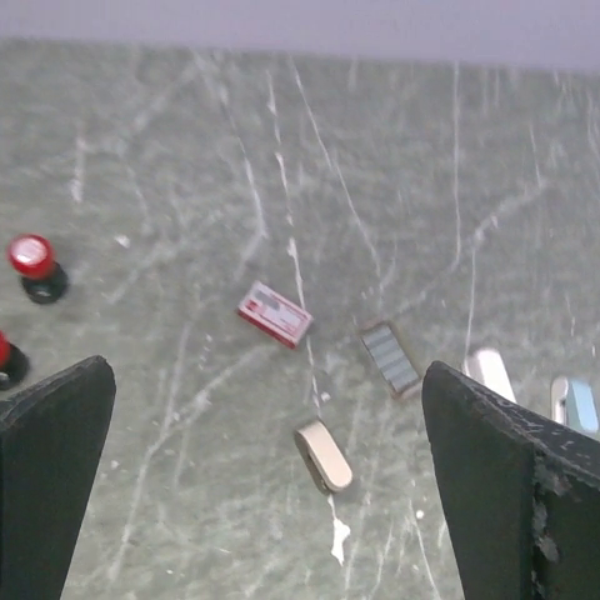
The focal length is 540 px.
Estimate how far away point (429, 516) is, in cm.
51.4
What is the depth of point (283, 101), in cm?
66.9
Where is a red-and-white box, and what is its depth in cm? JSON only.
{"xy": [269, 311], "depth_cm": 54.3}
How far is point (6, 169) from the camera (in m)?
0.562
